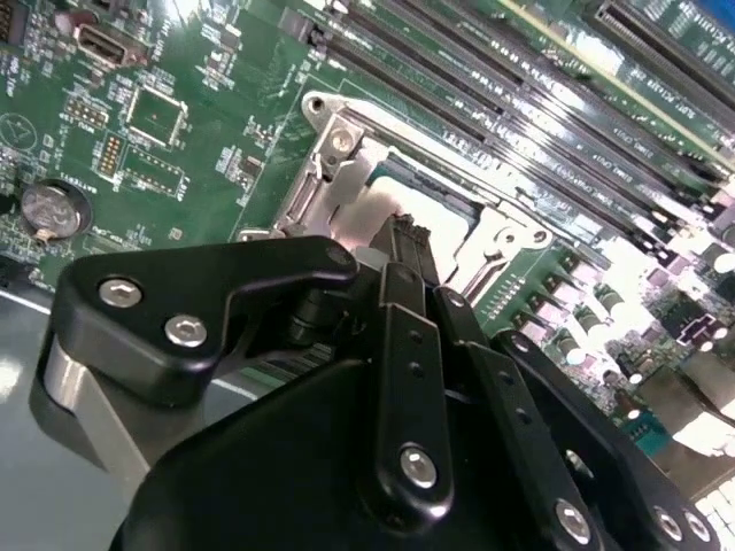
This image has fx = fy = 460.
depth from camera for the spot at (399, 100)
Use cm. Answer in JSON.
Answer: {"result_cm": 14.7}
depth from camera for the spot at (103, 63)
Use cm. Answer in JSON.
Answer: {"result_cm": 14.3}
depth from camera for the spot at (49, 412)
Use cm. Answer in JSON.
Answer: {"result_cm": 7.9}
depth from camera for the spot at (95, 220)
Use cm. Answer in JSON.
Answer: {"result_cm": 16.9}
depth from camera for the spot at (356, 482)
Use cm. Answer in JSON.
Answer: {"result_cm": 6.6}
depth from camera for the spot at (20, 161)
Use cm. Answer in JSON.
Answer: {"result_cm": 15.8}
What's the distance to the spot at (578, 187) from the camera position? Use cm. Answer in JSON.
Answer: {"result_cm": 16.1}
